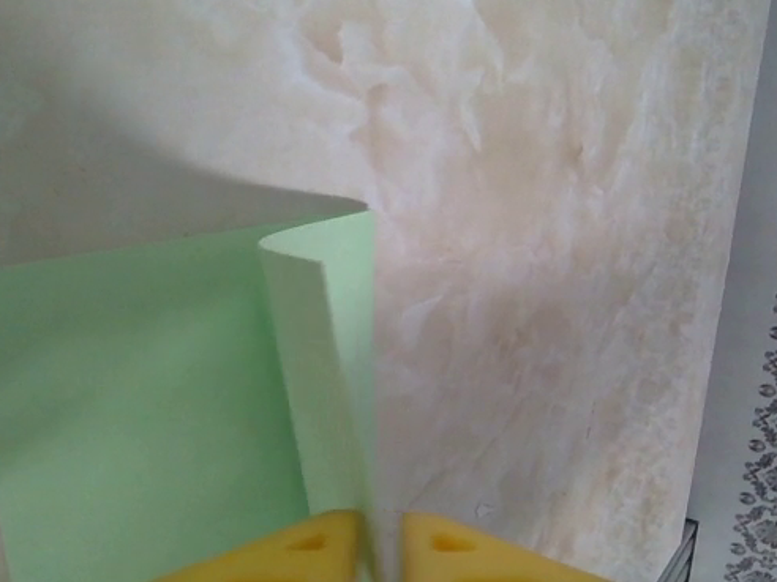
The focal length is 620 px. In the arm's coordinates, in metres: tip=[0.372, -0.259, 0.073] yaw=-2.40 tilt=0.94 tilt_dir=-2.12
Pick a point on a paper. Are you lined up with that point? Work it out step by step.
Paper: pixel (150, 445)
Where the gripper would land if lowered vertically: (164, 446)
Error right in the picture ≈ -0.003 m
Error up in the picture ≈ 0.001 m
Picture right, in the arm's axes = (cos(yaw), sin(yaw)) = (cos(-2.40), sin(-2.40)) = (-0.737, -0.675)
Picture up, in the arm's axes = (-sin(yaw), cos(yaw)) = (0.675, -0.737)
Move = error right × picture right + error up × picture up = -0.003 × (-0.737, -0.675) + 0.001 × (0.675, -0.737) = (0.003, 0.001) m
New position = tip + move = (0.372, -0.259) + (0.003, 0.001) = (0.375, -0.258) m
Length of the move = √(0.003² + 0.001²) = 0.003 m
Lined up (within 0.02 m)? 0.003 < 0.02, so yes
